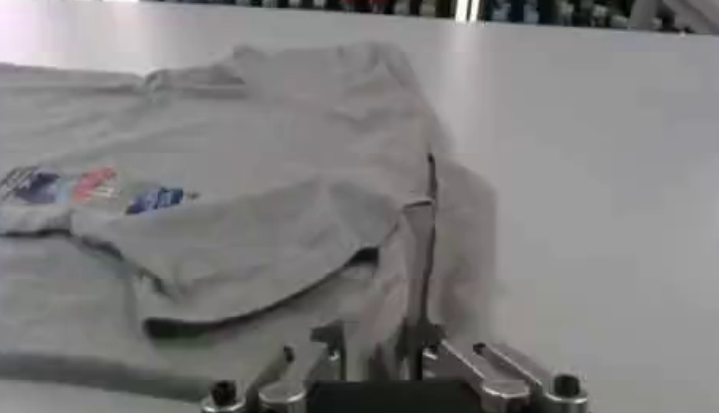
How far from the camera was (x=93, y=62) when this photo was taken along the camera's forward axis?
540 millimetres

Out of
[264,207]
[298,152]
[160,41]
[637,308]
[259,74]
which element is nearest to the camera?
[637,308]

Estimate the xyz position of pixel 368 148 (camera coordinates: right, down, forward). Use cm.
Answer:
(0.7, -4.4, 40.2)

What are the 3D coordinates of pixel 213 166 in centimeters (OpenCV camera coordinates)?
(-10.8, -2.9, 38.8)

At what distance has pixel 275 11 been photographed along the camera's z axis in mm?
666

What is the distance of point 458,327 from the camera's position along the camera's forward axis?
0.876 ft

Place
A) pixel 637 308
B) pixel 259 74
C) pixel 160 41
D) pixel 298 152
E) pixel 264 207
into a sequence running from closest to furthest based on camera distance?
pixel 637 308, pixel 264 207, pixel 298 152, pixel 259 74, pixel 160 41

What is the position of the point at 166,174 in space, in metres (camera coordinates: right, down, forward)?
(-0.140, -0.023, 0.381)

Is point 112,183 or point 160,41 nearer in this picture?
point 112,183

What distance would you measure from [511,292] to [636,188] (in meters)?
0.15

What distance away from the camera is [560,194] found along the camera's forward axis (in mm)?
366

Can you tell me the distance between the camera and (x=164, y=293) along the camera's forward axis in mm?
282

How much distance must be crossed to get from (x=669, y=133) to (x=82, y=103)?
50.7 cm

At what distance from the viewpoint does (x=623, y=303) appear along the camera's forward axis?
0.934 feet

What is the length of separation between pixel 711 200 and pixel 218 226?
13.23 inches

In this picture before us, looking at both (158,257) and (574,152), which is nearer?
(158,257)

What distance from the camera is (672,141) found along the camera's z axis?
425 mm

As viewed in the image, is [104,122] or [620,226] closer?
[620,226]

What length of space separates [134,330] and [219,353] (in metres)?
0.05

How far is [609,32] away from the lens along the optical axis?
24.39 inches

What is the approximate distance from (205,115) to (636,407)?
375mm

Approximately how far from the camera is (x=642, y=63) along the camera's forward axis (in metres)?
0.55

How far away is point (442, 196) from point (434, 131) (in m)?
0.09
